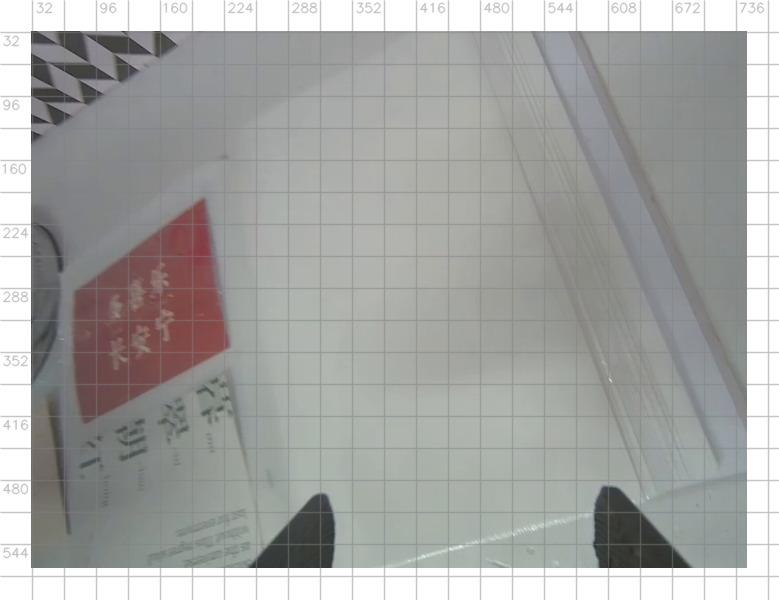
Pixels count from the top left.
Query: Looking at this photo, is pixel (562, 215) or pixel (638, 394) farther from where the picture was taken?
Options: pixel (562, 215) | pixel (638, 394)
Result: pixel (562, 215)
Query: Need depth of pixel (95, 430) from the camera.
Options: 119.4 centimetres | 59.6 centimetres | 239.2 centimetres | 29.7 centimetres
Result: 29.7 centimetres
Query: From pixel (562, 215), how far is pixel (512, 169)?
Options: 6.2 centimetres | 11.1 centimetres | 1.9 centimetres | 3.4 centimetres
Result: 3.4 centimetres
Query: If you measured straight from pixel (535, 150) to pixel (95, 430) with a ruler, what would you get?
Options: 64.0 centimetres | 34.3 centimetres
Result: 34.3 centimetres
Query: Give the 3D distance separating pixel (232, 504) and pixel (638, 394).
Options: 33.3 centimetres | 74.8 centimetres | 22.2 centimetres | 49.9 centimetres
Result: 22.2 centimetres
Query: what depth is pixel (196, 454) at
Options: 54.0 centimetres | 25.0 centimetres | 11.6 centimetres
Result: 25.0 centimetres
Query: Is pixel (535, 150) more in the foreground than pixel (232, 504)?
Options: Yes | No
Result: Yes
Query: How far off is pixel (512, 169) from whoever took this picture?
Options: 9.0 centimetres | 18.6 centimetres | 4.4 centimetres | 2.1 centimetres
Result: 18.6 centimetres
